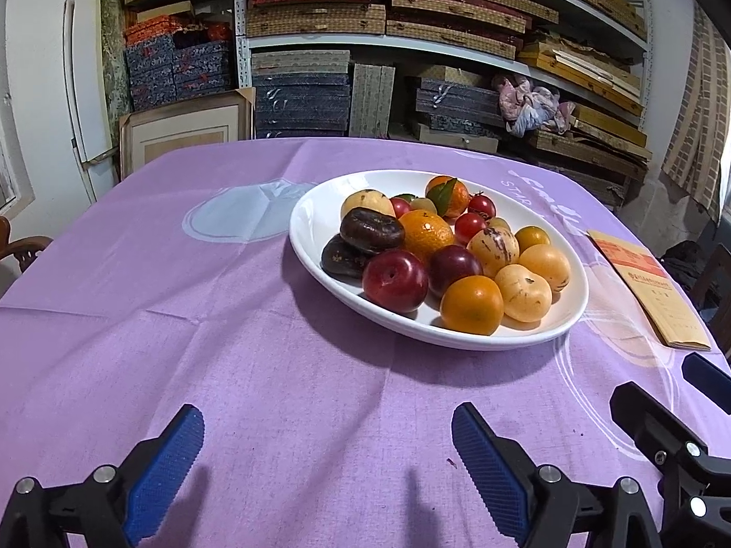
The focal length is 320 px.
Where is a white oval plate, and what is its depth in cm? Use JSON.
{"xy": [314, 223], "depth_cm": 26.3}
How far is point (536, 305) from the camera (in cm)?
18.2
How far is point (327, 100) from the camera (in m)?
1.086
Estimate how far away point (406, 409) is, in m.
0.168
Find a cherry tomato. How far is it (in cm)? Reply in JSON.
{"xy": [471, 223], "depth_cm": 25.5}
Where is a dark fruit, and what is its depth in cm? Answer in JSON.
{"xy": [395, 280], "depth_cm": 18.4}
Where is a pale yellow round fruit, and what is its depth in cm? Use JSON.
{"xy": [526, 294], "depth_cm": 18.4}
